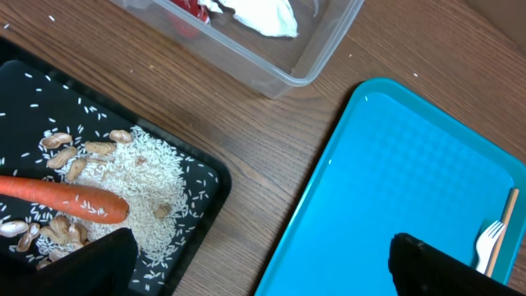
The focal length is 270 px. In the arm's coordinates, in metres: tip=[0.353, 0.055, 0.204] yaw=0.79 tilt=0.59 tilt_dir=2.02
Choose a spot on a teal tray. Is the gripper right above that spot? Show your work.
Teal tray: at (413, 177)
Where the gripper would land: (223, 196)
Error right in the picture ≈ 0.249 m
Error up in the picture ≈ 0.021 m
Picture right, in the arm's axes = (cos(yaw), sin(yaw)) = (cos(0.79), sin(0.79)) = (0.704, 0.710)
Picture up, in the arm's axes = (-sin(yaw), cos(yaw)) = (-0.710, 0.704)
Move = error right * picture right + error up * picture up = 0.249 * (0.704, 0.710) + 0.021 * (-0.710, 0.704) = (0.160, 0.192) m
Target = tip + move = (0.353, 0.055) + (0.160, 0.192) = (0.513, 0.247) m
Length of the move = sqrt(0.160^2 + 0.192^2) = 0.250 m
Lined up (within 0.02 m)? 0.250 >= 0.02, so no
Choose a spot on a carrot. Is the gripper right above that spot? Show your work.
Carrot: at (66, 197)
Where the gripper would land: (223, 196)
Error right in the picture ≈ -0.148 m
Error up in the picture ≈ 0.000 m
Picture right, in the arm's axes = (cos(yaw), sin(yaw)) = (cos(0.79), sin(0.79)) = (0.704, 0.710)
Picture up, in the arm's axes = (-sin(yaw), cos(yaw)) = (-0.710, 0.704)
Move = error right * picture right + error up * picture up = -0.148 * (0.704, 0.710) + 0.000 * (-0.710, 0.704) = (-0.104, -0.105) m
Target = tip + move = (0.353, 0.055) + (-0.104, -0.105) = (0.249, -0.050) m
Length of the move = sqrt((-0.104)^2 + (-0.105)^2) = 0.148 m
Lined up (within 0.02 m)? 0.148 >= 0.02, so no
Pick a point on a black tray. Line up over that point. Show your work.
Black tray: at (25, 122)
Where the gripper would land: (223, 196)
Error right in the picture ≈ -0.199 m
Error up in the picture ≈ 0.073 m
Picture right, in the arm's axes = (cos(yaw), sin(yaw)) = (cos(0.79), sin(0.79)) = (0.704, 0.710)
Picture up, in the arm's axes = (-sin(yaw), cos(yaw)) = (-0.710, 0.704)
Move = error right * picture right + error up * picture up = -0.199 * (0.704, 0.710) + 0.073 * (-0.710, 0.704) = (-0.192, -0.090) m
Target = tip + move = (0.353, 0.055) + (-0.192, -0.090) = (0.161, -0.035) m
Length of the move = sqrt((-0.192)^2 + (-0.090)^2) = 0.212 m
Lined up before moving (within 0.02 m)? 0.212 >= 0.02, so no
